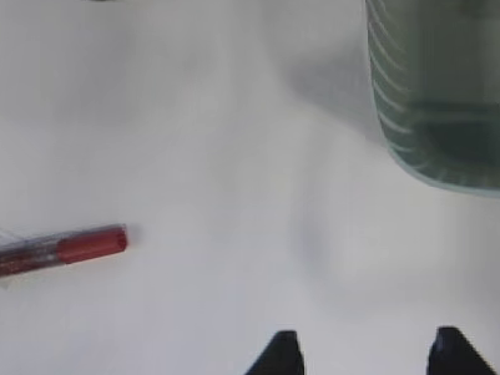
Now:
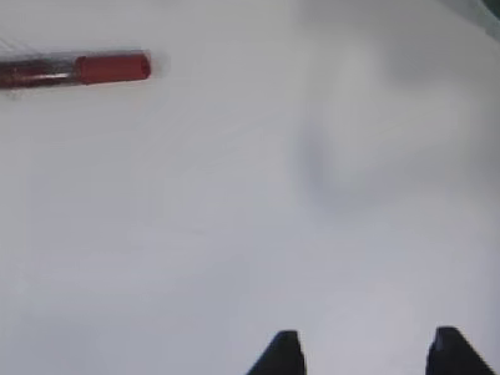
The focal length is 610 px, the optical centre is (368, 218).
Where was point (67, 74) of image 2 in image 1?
[52, 255]
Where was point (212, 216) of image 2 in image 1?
[196, 371]
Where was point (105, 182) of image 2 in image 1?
[92, 352]
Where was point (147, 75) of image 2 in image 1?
[124, 247]
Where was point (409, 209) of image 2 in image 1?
[383, 340]
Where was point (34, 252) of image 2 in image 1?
out of view
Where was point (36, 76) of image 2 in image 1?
[23, 262]
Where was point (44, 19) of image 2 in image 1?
[28, 209]
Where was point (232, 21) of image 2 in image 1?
[199, 188]
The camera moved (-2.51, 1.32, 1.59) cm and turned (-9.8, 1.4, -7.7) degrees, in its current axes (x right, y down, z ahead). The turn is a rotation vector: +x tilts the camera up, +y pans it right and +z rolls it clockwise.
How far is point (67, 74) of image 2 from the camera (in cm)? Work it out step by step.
Same point in image 1: (52, 255)
Lens distortion: small
With the camera's turn undone = (52, 255) rotated by (9.8, -1.4, 7.7) degrees = (34, 106)
Shift in x = 34 - 67 = -33 px
Pixels from centre = 34 - 368 = -334 px
Depth = (focal length * move right - pixels from centre * move ahead) / shift = (610 * (-2.51) - (-334) * 1.59) / (-33) = (-1531.1 - (-531.06)) / (-33) = -1000.04 / (-33) = 30.3 cm
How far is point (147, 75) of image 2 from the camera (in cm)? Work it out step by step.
Same point in image 1: (124, 247)
Lens distortion: small
With the camera's turn undone = (124, 247) rotated by (9.8, -1.4, 7.7) degrees = (109, 107)
Shift in x = 109 - 147 = -38 px
Pixels from centre = 109 - 368 = -259 px
Depth = (focal length * move right - pixels from centre * move ahead) / shift = (610 * (-2.51) - (-259) * 1.59) / (-38) = (-1531.1 - (-411.81)) / (-38) = -1119.29 / (-38) = 29.5 cm
